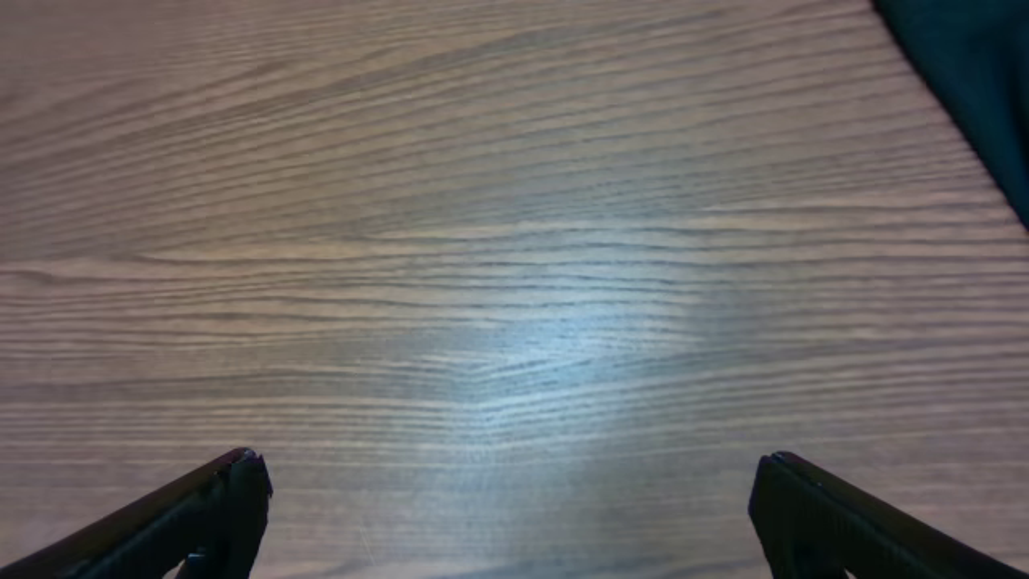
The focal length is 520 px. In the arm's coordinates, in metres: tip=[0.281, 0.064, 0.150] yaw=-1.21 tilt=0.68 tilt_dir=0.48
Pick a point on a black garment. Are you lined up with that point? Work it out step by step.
Black garment: pixel (962, 37)
Where the gripper would land if it went straight down: (544, 440)
Gap right in the image ≈ 0.213 m
Gap up in the image ≈ 0.195 m
Image right, in the arm's axes = (cos(yaw), sin(yaw)) = (cos(-1.21), sin(-1.21)) = (0.353, -0.936)
Image up, in the arm's axes = (-sin(yaw), cos(yaw)) = (0.936, 0.353)
Move = gap right × image right + gap up × image up = 0.213 × (0.353, -0.936) + 0.195 × (0.936, 0.353) = (0.258, -0.131) m
New position = tip + move = (0.281, 0.064) + (0.258, -0.131) = (0.539, -0.067) m
Distance to move = √(0.258² + (-0.131)²) = 0.289 m
Lined up (within 0.02 m)? 0.289 ≥ 0.02, so no
